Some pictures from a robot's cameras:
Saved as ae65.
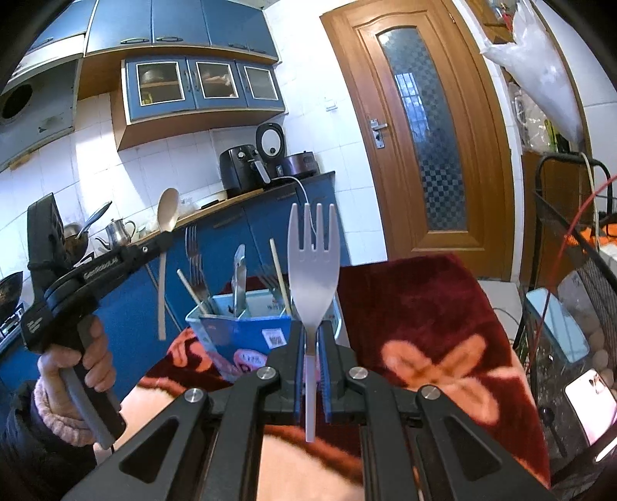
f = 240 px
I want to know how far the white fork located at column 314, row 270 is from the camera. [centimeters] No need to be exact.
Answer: Approximately 13 cm
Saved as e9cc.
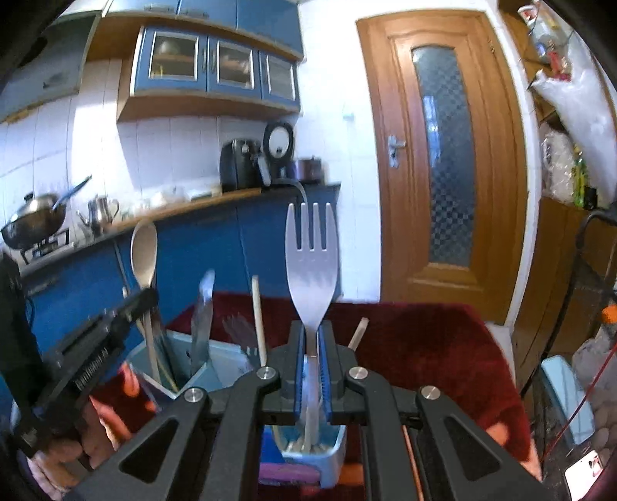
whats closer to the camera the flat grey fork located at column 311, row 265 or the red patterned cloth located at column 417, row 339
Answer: The flat grey fork
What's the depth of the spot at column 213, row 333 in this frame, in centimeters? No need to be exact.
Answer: Approximately 37 cm
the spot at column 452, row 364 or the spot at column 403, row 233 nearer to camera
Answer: The spot at column 452, row 364
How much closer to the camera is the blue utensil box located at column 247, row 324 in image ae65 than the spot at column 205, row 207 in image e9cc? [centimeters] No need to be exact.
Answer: 50 cm
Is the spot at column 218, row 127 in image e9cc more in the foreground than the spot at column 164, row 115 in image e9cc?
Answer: No
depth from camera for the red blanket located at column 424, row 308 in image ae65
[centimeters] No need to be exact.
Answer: Approximately 32 cm
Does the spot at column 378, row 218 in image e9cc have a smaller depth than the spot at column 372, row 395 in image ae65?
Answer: No
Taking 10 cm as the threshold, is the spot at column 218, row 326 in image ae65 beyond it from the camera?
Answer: Yes
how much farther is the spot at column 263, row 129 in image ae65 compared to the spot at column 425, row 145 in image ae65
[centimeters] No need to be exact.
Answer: Approximately 28 cm
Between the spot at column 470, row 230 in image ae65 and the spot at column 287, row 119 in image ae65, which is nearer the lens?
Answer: The spot at column 470, row 230 in image ae65
